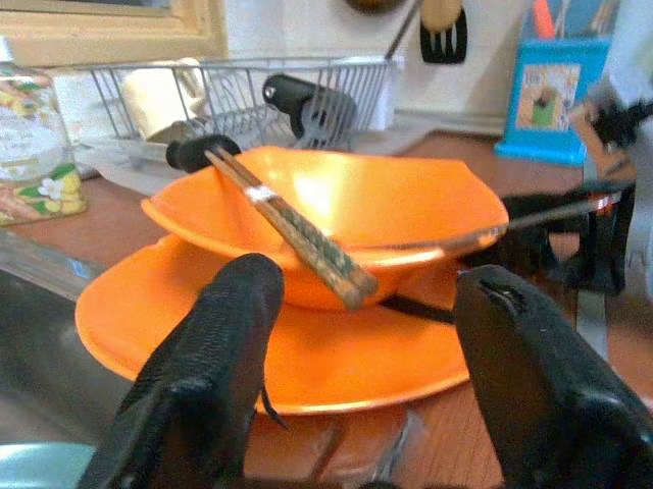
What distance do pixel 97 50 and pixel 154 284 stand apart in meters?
0.431

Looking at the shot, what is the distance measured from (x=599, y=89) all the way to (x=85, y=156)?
19.48 inches

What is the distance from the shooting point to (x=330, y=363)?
186 mm

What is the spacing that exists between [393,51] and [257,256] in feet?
1.718

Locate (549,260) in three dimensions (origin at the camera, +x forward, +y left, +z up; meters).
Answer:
(0.230, -0.122, -0.008)

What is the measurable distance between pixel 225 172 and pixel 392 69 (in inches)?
15.47

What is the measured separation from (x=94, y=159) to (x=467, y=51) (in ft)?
1.883

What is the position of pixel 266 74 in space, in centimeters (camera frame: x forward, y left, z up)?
(72.3, 11.1, 30.0)

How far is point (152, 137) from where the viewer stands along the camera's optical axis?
1.559ft

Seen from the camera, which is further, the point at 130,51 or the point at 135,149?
the point at 130,51

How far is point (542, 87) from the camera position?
528 mm

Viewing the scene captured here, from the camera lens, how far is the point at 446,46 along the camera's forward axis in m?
0.662

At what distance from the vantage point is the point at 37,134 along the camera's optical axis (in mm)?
341

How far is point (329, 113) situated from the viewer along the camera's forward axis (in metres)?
0.509

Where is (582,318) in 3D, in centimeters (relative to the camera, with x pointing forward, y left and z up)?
(23.5, -14.4, -4.2)

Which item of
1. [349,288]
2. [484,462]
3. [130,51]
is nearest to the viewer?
[349,288]

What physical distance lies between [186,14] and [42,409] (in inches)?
23.28

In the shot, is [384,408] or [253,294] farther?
[384,408]

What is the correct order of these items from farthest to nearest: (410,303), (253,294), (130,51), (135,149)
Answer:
(130,51) > (135,149) > (410,303) > (253,294)

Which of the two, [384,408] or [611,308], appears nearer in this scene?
[384,408]

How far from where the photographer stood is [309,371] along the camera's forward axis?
0.590ft

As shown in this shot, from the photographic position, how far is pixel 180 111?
1.508 feet

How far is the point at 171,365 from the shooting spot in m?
0.061
